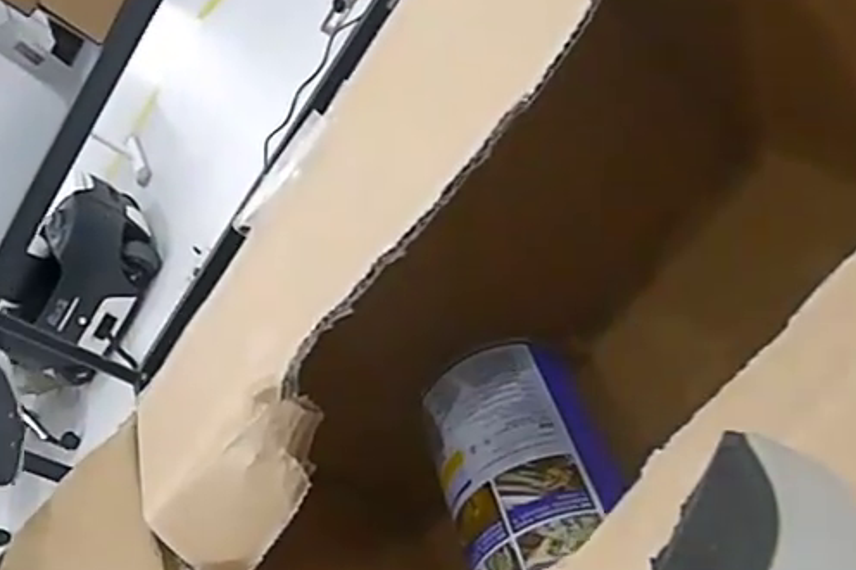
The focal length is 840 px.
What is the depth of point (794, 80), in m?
0.252
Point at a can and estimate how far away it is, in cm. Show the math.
Pixel: (523, 468)
Endpoints: (446, 497), (592, 427)
Apparent size = √((592 − 446)² + (497 − 427)²) = 162 px
Physical size ≈ 5.9 cm
Distance from the camera = focal length × physical size ÷ apparent size = 840 × 5.9 ÷ 162 = 30.6 cm
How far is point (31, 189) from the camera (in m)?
0.795
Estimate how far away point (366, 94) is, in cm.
27.3
